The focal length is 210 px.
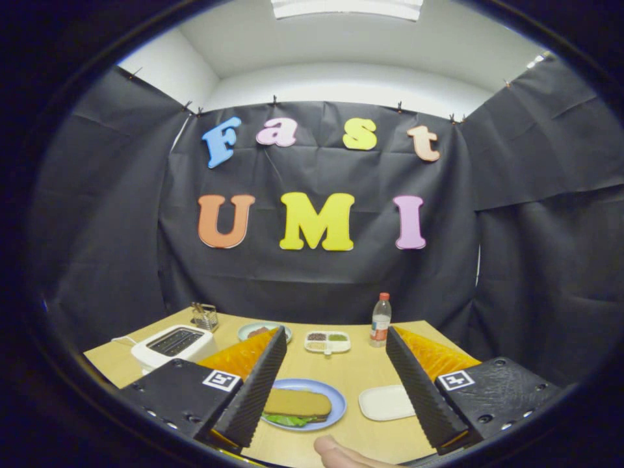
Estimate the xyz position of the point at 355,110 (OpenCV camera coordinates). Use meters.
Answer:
(0.234, -0.884, 1.058)

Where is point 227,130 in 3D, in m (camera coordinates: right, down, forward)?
(-0.568, -0.745, 1.093)

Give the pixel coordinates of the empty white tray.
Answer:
(385,402)

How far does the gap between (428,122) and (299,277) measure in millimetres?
1343

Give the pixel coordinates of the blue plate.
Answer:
(338, 406)

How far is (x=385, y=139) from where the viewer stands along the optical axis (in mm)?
1032

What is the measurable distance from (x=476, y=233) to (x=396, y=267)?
525 millimetres

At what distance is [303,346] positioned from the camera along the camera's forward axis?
62.8 cm

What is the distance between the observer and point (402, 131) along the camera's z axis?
103.0 cm

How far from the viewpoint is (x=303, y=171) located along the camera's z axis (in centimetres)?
103.6

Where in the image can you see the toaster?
[174,343]

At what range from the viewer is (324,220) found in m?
1.009

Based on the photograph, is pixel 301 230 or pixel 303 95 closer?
pixel 301 230

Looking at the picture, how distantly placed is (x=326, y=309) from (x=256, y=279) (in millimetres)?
376

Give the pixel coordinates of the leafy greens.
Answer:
[286, 420]

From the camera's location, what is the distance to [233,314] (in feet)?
3.153

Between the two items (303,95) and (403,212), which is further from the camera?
(303,95)

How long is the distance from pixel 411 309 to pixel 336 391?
762 millimetres

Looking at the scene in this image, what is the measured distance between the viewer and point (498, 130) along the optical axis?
0.660 metres

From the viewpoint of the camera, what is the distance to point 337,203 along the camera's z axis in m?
1.012

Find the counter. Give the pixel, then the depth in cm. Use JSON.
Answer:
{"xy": [351, 370], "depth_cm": 46.4}
